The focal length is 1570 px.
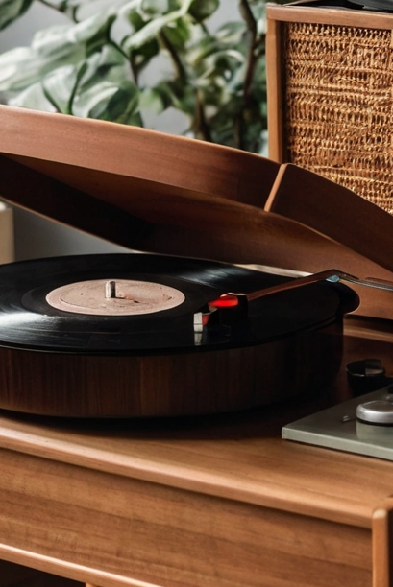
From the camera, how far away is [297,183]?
1.27 metres

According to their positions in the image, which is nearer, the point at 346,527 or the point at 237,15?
the point at 346,527

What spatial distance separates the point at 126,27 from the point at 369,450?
1.17 m

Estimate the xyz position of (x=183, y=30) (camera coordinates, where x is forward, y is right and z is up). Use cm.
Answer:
(202, -2, 34)

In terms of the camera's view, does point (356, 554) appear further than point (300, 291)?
No

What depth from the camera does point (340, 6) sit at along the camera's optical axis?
5.28 feet

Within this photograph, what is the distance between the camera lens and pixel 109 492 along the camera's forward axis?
1317mm

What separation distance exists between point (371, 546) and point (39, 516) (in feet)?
1.09

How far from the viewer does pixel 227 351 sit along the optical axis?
4.36ft

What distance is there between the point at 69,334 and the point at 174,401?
0.11 metres

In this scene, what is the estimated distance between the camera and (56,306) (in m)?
1.45

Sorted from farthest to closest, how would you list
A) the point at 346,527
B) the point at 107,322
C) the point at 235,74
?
the point at 235,74 → the point at 107,322 → the point at 346,527

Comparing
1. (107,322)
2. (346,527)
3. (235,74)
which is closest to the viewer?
(346,527)

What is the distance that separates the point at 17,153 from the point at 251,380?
0.91 feet

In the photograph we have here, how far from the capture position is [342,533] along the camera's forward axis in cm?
118

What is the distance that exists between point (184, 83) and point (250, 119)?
0.33ft

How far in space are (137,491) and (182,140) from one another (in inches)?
11.4

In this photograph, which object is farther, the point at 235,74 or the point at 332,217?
the point at 235,74

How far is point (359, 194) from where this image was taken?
62.3 inches

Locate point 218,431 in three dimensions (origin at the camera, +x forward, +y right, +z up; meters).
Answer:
(1.35, 0.02, -0.12)

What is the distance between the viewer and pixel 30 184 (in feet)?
5.41

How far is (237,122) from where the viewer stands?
2081mm

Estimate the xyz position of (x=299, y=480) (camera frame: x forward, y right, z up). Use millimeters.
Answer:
(1229, 80, -144)
